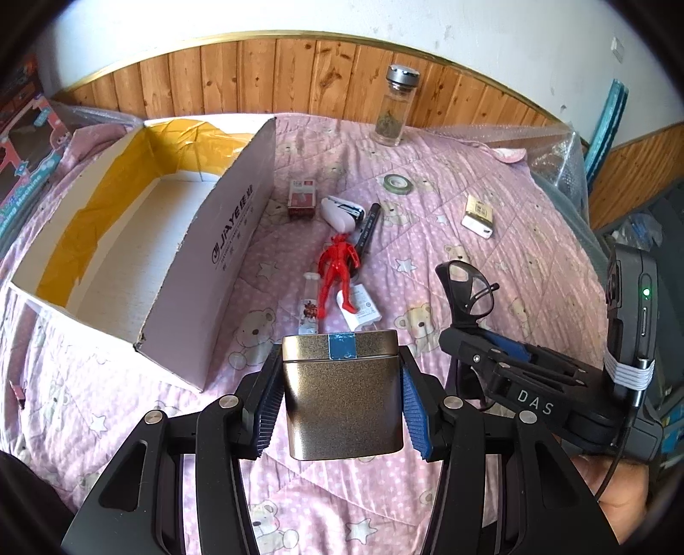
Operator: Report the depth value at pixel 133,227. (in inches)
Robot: ~11.8 in
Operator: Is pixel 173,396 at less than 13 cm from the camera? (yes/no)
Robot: no
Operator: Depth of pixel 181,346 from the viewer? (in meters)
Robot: ~0.164 m
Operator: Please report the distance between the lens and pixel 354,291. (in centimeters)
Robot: ~27.2 cm
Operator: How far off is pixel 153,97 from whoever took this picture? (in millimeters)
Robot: ~428 mm
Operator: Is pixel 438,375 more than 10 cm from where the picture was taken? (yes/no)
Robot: yes
